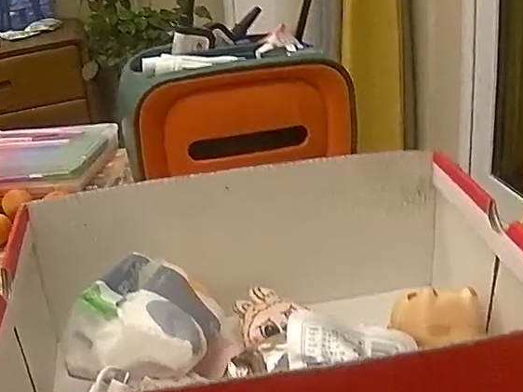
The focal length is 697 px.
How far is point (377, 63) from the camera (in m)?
1.61
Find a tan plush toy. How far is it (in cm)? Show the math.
Position in the image: (434, 313)
Edges: (387, 318), (485, 318)
Apparent span = 485 - 387 = 98 px
True span ≈ 5.7 cm
Depth = focal length * true span / apparent span = 697 * 5.7 / 98 = 40.5 cm
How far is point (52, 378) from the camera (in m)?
0.44
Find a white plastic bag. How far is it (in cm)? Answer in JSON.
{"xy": [138, 326], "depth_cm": 35.4}
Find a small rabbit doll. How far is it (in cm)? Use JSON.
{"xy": [266, 321], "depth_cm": 43.2}
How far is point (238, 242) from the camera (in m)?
0.46
